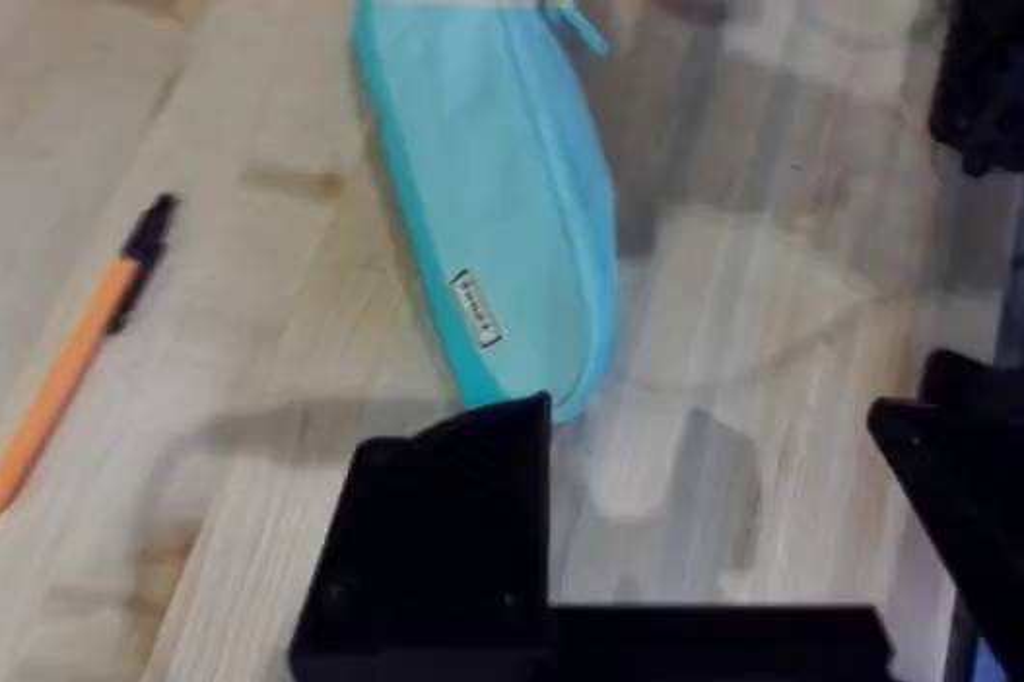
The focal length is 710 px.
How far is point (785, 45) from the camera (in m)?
0.403
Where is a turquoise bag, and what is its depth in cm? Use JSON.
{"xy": [504, 191], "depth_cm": 27.4}
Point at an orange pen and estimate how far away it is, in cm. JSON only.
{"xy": [105, 313], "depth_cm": 29.9}
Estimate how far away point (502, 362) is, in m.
0.296
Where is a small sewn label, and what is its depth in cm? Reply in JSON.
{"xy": [482, 323], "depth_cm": 29.4}
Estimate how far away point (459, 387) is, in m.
0.314
